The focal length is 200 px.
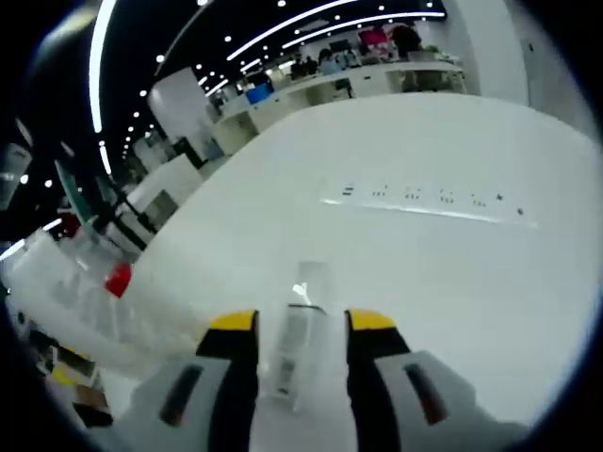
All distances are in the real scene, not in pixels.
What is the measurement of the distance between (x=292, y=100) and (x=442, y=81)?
6.837ft

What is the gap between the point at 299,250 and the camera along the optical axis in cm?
21.3

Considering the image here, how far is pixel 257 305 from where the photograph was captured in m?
0.182

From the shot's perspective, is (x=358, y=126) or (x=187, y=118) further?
(x=187, y=118)

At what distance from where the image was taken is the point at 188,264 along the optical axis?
281mm

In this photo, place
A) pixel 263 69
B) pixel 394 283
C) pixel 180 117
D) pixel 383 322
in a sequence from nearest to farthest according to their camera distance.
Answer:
pixel 383 322
pixel 394 283
pixel 180 117
pixel 263 69

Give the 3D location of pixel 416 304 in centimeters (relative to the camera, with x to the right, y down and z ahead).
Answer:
(8.8, 6.3, 12.5)

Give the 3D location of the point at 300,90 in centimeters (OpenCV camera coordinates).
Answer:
(-3.6, -171.4, 213.4)

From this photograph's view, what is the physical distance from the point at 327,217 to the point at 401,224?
0.285 feet

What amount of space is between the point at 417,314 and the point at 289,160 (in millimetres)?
359

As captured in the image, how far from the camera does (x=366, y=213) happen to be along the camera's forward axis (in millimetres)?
212

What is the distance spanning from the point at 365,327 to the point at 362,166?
0.248m

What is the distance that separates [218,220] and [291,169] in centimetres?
16.6

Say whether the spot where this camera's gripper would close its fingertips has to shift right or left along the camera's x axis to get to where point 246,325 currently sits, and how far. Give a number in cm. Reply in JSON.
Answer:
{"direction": "left", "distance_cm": 3.9}

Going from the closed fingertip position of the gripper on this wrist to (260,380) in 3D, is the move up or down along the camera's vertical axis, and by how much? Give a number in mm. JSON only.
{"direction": "down", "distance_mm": 77}

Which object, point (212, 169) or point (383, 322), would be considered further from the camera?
point (212, 169)

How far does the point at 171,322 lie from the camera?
20.3cm

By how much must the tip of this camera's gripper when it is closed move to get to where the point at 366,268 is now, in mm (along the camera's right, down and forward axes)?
(45, -15, 39)

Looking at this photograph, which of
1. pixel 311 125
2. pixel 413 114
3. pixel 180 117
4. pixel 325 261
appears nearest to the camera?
pixel 325 261

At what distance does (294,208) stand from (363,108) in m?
0.438

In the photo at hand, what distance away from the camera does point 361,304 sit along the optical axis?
14.6cm

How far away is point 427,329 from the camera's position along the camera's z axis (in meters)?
0.108

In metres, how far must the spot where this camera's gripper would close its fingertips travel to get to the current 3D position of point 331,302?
0.034

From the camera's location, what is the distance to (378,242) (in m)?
0.180

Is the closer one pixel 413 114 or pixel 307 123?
pixel 413 114

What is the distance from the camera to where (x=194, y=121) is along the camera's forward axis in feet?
10.690

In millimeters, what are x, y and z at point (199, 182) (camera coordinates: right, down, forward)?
(-1075, -430, 1821)
